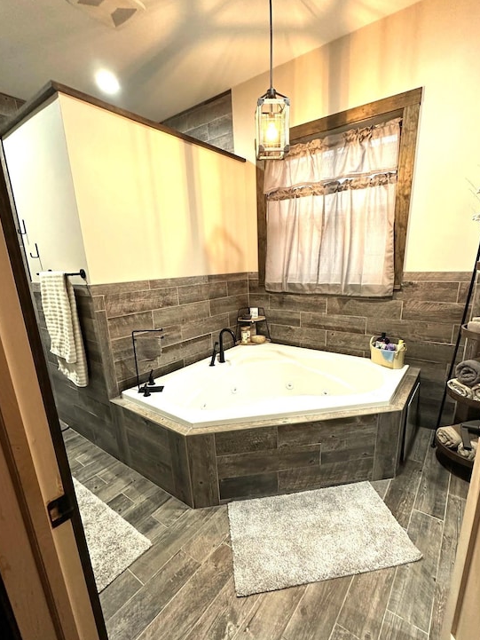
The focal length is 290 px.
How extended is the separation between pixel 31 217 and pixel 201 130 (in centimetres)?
189

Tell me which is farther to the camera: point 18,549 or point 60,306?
point 60,306

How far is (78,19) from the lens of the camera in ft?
6.81

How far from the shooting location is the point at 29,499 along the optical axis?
1.46 feet

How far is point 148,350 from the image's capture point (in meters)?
2.32

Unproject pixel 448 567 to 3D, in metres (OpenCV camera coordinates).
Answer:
(0.99, 1.17, 1.24)

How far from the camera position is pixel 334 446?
5.69ft

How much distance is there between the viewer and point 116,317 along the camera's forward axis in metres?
2.12

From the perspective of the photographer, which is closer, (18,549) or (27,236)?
(18,549)

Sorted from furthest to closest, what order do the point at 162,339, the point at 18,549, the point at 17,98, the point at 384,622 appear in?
the point at 17,98 > the point at 162,339 > the point at 384,622 > the point at 18,549

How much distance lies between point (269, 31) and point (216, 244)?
1531 mm

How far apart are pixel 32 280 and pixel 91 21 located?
1.88m

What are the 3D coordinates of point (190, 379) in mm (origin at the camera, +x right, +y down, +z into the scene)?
(-407, 507, 2380)

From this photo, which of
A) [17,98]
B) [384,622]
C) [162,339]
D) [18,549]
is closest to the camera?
[18,549]

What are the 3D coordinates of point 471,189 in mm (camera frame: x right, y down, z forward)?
(1605, -888, 2015)

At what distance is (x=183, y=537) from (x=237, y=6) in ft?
10.6

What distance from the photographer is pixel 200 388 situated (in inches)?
92.9

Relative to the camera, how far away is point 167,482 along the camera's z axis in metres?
1.81

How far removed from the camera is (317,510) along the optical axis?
159 cm

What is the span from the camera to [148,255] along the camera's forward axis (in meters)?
2.29

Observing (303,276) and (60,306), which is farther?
(303,276)

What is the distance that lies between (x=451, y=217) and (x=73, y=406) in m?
3.36

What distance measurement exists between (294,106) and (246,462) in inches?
113
